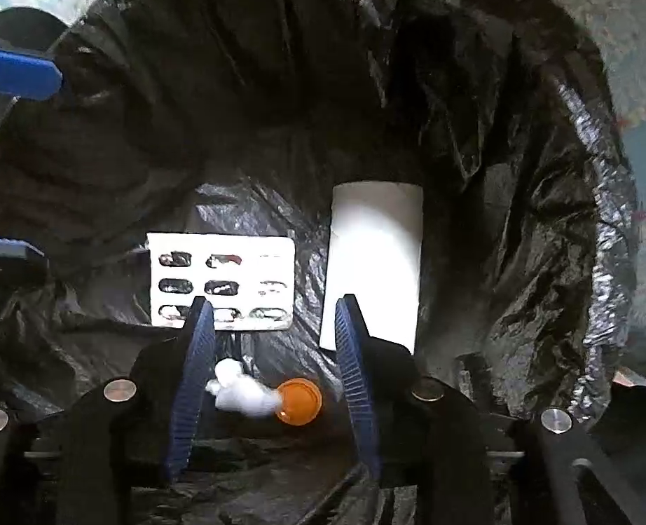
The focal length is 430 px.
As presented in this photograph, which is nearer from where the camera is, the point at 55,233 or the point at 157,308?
the point at 55,233

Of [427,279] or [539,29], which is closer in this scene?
[539,29]

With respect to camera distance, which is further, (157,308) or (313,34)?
(157,308)

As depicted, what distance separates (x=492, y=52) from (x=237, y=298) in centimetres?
20.4

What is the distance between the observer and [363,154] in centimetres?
26.7

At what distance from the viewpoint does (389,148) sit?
0.257 metres

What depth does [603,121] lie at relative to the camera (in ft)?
0.316

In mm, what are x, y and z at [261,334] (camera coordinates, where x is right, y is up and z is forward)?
(-38, -46, 267)

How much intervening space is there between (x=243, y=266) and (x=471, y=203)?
140mm

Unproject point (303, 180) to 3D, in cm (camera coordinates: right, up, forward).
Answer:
(-1.3, 5.3, 27.7)

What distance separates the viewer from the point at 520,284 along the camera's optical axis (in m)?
0.151

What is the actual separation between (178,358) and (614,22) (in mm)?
376

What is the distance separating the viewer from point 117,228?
0.729 feet

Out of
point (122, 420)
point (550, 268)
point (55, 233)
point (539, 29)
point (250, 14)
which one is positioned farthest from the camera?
point (55, 233)

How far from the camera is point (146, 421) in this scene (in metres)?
0.073

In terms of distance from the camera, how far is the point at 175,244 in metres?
0.255

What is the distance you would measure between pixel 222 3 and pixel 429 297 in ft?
0.600

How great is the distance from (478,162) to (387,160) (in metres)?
0.110

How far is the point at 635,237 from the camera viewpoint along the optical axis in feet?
0.312

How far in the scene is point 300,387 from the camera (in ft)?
0.842

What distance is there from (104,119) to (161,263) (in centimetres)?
10.1

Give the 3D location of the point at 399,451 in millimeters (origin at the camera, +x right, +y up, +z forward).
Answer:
(14, -34, 71)

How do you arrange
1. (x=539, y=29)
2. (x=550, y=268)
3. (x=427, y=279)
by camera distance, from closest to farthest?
(x=539, y=29) < (x=550, y=268) < (x=427, y=279)
